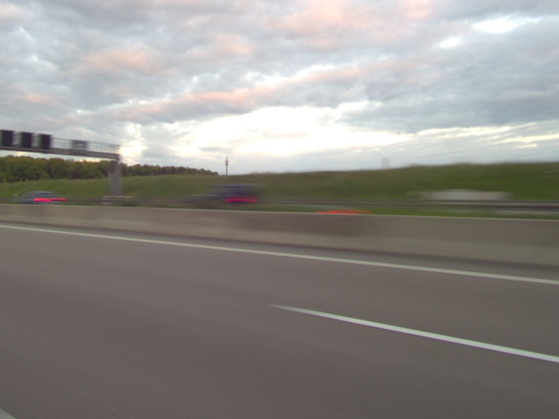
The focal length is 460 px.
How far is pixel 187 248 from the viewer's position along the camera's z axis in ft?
35.9

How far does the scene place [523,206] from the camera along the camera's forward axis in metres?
25.1

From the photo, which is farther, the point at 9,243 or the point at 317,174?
the point at 317,174

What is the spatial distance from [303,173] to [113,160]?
2165 centimetres

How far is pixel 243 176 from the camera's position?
1748 inches

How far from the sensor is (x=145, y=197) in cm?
4724

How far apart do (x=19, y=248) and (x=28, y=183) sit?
221ft

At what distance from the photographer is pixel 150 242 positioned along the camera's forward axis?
40.7 ft

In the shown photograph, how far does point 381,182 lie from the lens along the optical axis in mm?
35296

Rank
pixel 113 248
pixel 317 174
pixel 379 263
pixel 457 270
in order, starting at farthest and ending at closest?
pixel 317 174 > pixel 113 248 > pixel 379 263 > pixel 457 270

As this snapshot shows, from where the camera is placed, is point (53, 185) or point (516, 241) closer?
point (516, 241)

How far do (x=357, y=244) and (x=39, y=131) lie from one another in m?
39.7

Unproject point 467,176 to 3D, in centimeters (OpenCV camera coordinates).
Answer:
(1235, -216, 3242)

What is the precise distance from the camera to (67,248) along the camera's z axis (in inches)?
436

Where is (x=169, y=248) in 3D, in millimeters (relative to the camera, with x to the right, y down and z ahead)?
(-2771, 956, 11216)

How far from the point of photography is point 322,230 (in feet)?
36.2

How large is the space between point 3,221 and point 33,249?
10906mm

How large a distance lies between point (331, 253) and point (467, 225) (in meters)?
2.67

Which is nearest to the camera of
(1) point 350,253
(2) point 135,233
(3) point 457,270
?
(3) point 457,270

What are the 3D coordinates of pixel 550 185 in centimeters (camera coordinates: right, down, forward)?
(1561, -147, 2923)

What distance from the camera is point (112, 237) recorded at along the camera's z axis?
13.8 metres

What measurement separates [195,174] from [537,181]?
106 feet

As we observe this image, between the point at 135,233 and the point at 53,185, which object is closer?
the point at 135,233
